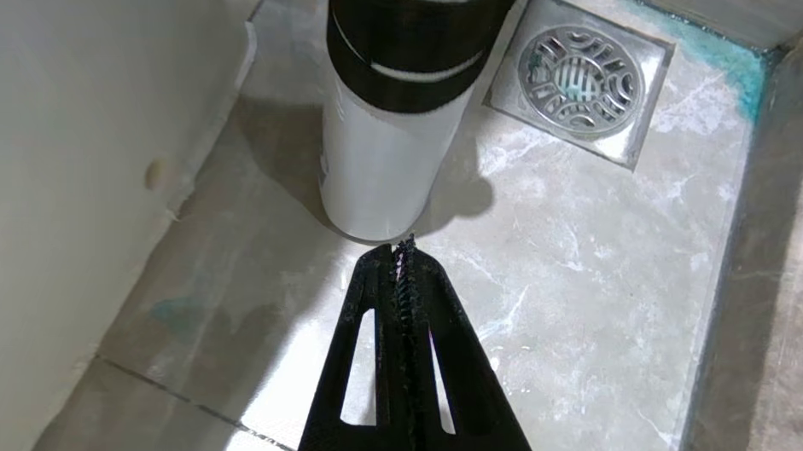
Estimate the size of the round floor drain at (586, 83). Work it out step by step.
Actual size ≈ 8.5 cm
Endpoints: (524, 52), (635, 107)
Apparent size = √((635 - 524)² + (107 - 52)²) = 124 px
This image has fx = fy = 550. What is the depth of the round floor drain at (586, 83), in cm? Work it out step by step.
Depth = focal length × actual size / apparent size = 550 × 8.5 / 124 = 37.7 cm
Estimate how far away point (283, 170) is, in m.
0.343
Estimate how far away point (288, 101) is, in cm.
35.8
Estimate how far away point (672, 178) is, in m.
0.357
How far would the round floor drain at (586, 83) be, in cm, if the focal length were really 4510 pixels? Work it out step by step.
Depth = focal length × actual size / apparent size = 4510 × 8.5 / 124 = 309.2 cm
